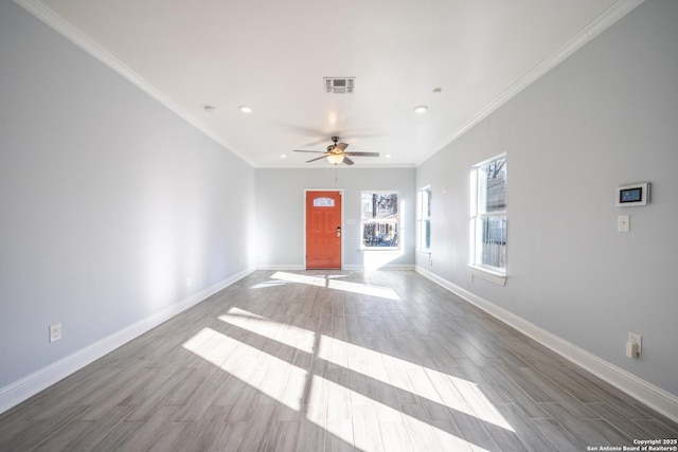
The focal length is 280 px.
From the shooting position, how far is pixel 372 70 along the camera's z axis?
110 inches

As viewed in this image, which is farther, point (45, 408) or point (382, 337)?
point (382, 337)

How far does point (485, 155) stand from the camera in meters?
3.81

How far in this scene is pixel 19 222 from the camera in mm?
1850

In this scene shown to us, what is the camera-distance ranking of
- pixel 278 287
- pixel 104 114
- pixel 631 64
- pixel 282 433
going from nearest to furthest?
pixel 282 433 → pixel 631 64 → pixel 104 114 → pixel 278 287

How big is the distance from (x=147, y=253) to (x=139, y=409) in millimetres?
1784

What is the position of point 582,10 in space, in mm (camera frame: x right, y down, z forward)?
(1771, -1574, 2031)

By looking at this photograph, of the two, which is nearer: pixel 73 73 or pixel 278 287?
pixel 73 73

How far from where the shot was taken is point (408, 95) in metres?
3.35

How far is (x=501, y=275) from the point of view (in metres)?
3.43

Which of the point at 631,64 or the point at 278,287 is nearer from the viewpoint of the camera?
the point at 631,64

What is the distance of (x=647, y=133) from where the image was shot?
72.0 inches

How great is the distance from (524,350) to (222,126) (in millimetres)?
4835

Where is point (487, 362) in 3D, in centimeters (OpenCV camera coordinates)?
(127, 117, 239)

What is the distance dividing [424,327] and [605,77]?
9.01 feet

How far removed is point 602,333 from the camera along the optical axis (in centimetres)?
214

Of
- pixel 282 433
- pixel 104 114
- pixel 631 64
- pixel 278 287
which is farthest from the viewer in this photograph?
pixel 278 287

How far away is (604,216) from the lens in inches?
83.8

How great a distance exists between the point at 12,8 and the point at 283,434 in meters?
3.19

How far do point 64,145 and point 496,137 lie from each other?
440 cm

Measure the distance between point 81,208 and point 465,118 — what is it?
15.0ft

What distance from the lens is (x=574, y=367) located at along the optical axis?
228cm

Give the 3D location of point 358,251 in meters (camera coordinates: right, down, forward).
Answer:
(0.51, 0.66, 7.28)
